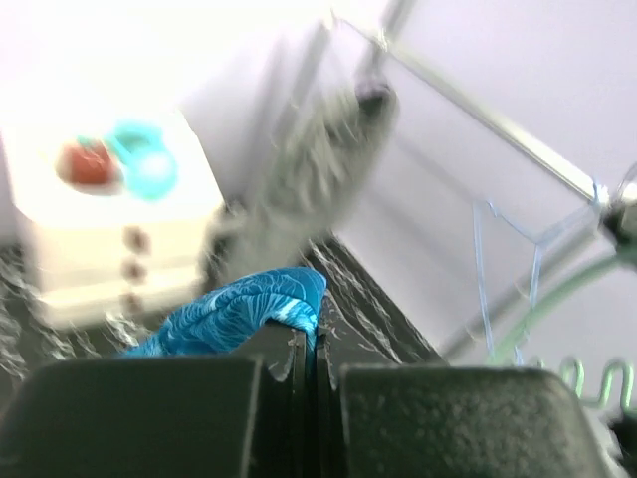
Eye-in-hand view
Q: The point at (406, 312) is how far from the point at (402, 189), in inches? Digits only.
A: 12.5
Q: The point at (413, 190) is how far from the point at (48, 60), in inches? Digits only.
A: 30.0
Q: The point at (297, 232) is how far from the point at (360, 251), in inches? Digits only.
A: 14.9
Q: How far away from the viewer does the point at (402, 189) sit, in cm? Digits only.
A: 99.3
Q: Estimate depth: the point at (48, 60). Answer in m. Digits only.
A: 0.547
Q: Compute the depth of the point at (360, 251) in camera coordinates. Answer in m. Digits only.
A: 1.128
